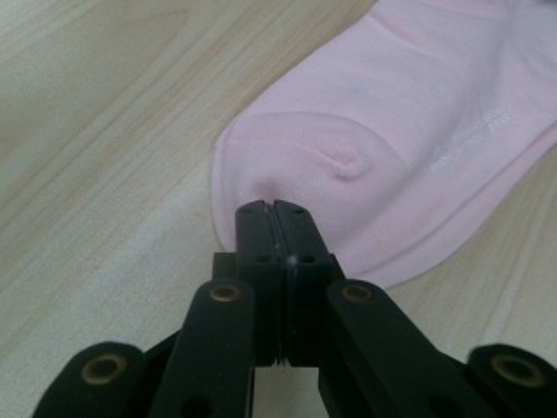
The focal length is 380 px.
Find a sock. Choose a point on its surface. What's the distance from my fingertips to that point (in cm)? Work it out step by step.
Where the fingertips would meet: pixel (265, 234), depth ≈ 11.4 cm
Sock: pixel (394, 136), depth ≈ 12.1 cm
Ahead = object depth - fingertip depth = 12.1 - 11.4 = 0.7 cm
Right of the fingertips ≈ 4.2 cm
Down from the fingertips ≈ -3.1 cm
Straight-line distance = √(ahead² + right² + down²) = √(0.7² + 4.2² + (-3.1)²) = 5.3 cm
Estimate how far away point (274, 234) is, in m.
0.089
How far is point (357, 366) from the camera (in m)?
0.057
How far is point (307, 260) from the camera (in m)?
0.078
